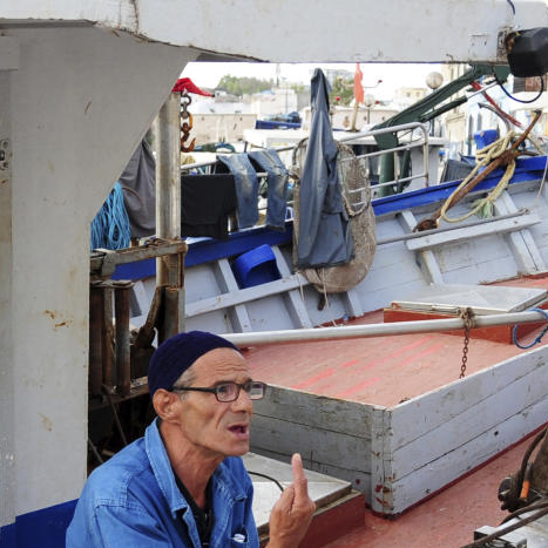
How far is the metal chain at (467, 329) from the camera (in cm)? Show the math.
Edges: (465, 307), (465, 375)
True size ~ 35.4 cm
Size in pixels = 375 - 307 = 68 px
Focal length ~ 1140 px
Depth = focal length * true size / size in pixels = 1140 * 35.4 / 68 = 593.5 cm
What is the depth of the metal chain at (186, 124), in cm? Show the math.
Edges: (187, 94), (187, 153)
True size ~ 34.8 cm
Size in pixels = 153 - 94 = 59 px
Depth = focal length * true size / size in pixels = 1140 * 34.8 / 59 = 672.4 cm
